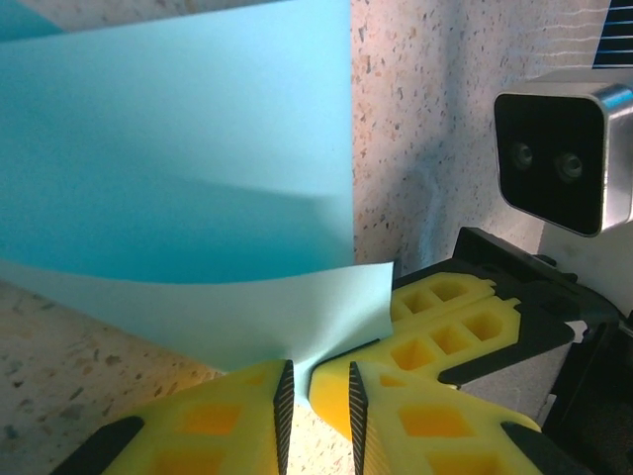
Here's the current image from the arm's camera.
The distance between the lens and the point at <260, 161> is 86 millimeters.
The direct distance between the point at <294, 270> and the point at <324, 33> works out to 60 millimeters.
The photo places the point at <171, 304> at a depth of 77 millimeters.
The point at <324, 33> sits 92 millimeters from the camera.
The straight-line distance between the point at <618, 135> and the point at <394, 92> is 62 millimeters.
